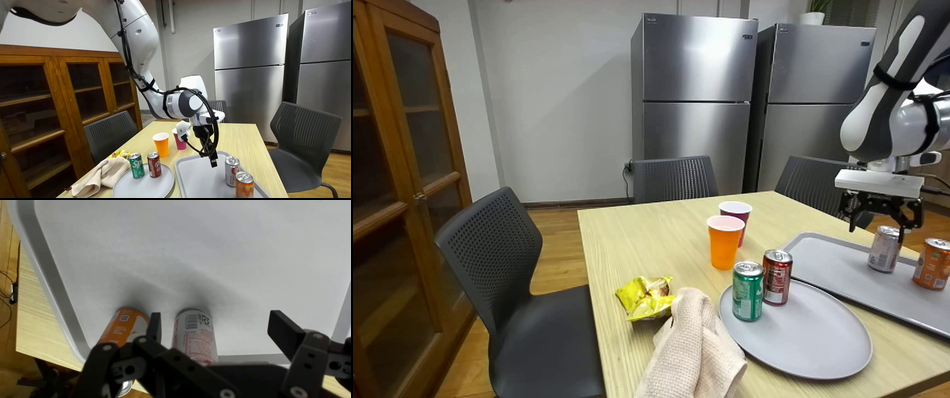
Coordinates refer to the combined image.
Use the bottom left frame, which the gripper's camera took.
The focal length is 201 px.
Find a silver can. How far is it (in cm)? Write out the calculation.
Pixel: (193, 334)
Edge pixels: (172, 340), (214, 333)
Size in the image = √((214 - 172)² + (340 - 333)²) = 43 px
Real size ≈ 5.3 cm
Distance = focal length × real size / size in the image = 201 × 5.3 / 43 = 24.8 cm
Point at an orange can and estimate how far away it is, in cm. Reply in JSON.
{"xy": [124, 325], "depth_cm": 24.9}
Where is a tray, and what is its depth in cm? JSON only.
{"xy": [247, 255], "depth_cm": 24.3}
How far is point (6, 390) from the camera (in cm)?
153.5
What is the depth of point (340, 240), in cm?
22.8
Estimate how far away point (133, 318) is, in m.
0.266
